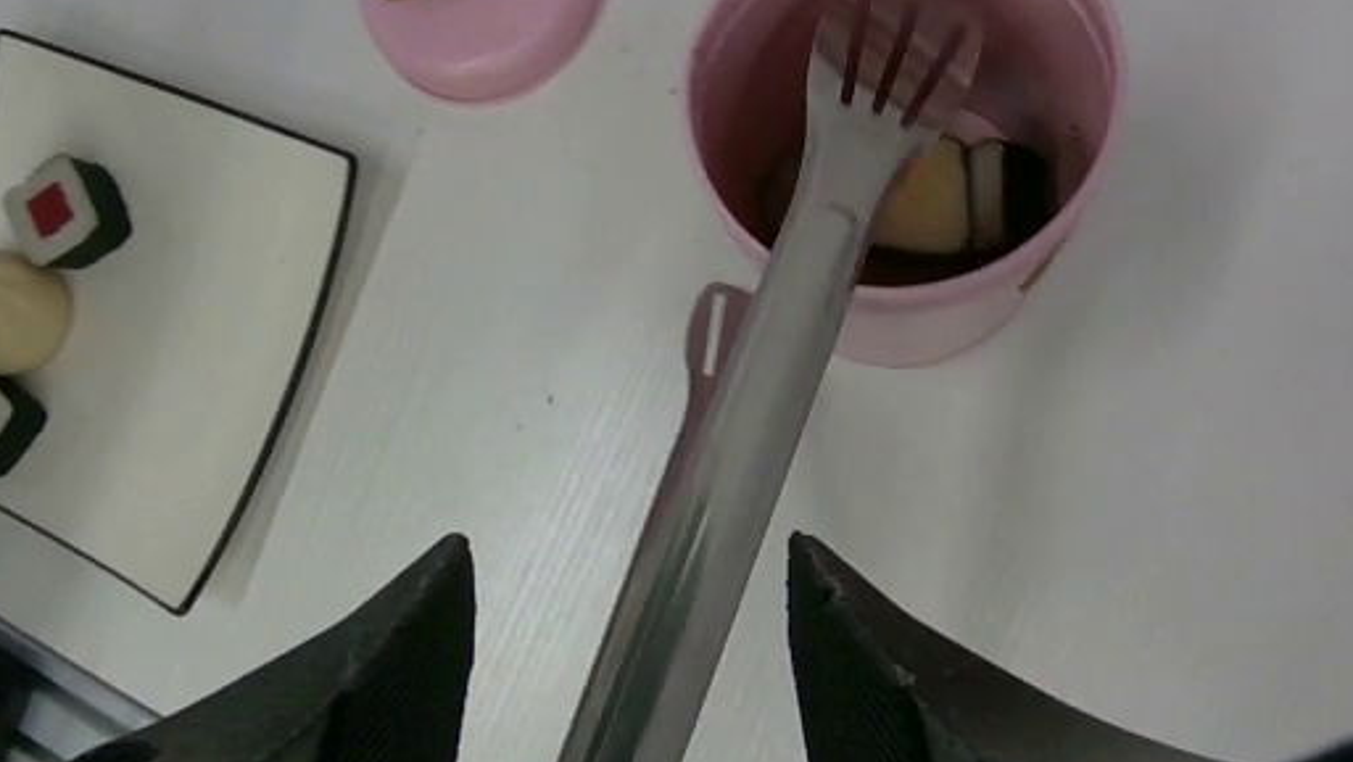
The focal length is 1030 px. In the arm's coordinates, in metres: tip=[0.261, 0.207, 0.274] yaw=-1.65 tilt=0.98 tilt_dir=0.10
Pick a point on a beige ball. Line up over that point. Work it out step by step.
Beige ball: pixel (1, 307)
Going straight down, the gripper lands at: (710, 543)
Gap right in the picture ≈ -0.354 m
Gap up in the picture ≈ 0.101 m
Picture right, in the arm's axes = (cos(yaw), sin(yaw)) = (cos(-1.65), sin(-1.65)) = (-0.079, -0.997)
Picture up, in the arm's axes = (-sin(yaw), cos(yaw)) = (0.997, -0.079)
Move = gap right * picture right + gap up * picture up = -0.354 * (-0.079, -0.997) + 0.101 * (0.997, -0.079) = (0.129, 0.345) m
Goal = tip + move = (0.261, 0.207) + (0.129, 0.345) = (0.390, 0.552) m
Length of the move = sqrt(0.129^2 + 0.345^2) = 0.368 m
Lined up before moving (within 0.02 m)? 0.368 >= 0.02, so no
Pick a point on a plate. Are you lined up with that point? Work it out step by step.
Plate: pixel (164, 391)
Going straight down, the gripper lands at: (710, 543)
Gap right in the picture ≈ -0.290 m
Gap up in the picture ≈ 0.064 m
Picture right, in the arm's axes = (cos(yaw), sin(yaw)) = (cos(-1.65), sin(-1.65)) = (-0.079, -0.997)
Picture up, in the arm's axes = (-sin(yaw), cos(yaw)) = (0.997, -0.079)
Move = gap right * picture right + gap up * picture up = -0.290 * (-0.079, -0.997) + 0.064 * (0.997, -0.079) = (0.087, 0.284) m
Goal = tip + move = (0.261, 0.207) + (0.087, 0.284) = (0.348, 0.491) m
Length of the move = sqrt(0.087^2 + 0.284^2) = 0.297 m
Lined up (within 0.02 m)? 0.297 >= 0.02, so no
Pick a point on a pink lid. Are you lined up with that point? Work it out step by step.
Pink lid: pixel (476, 40)
Going straight down, the gripper lands at: (710, 543)
Gap right in the picture ≈ -0.129 m
Gap up in the picture ≈ 0.201 m
Picture right, in the arm's axes = (cos(yaw), sin(yaw)) = (cos(-1.65), sin(-1.65)) = (-0.079, -0.997)
Picture up, in the arm's axes = (-sin(yaw), cos(yaw)) = (0.997, -0.079)
Move = gap right * picture right + gap up * picture up = -0.129 * (-0.079, -0.997) + 0.201 * (0.997, -0.079) = (0.211, 0.113) m
Goal = tip + move = (0.261, 0.207) + (0.211, 0.113) = (0.472, 0.320) m
Length of the move = sqrt(0.211^2 + 0.113^2) = 0.239 m
Lined up (within 0.02 m)? 0.239 >= 0.02, so no
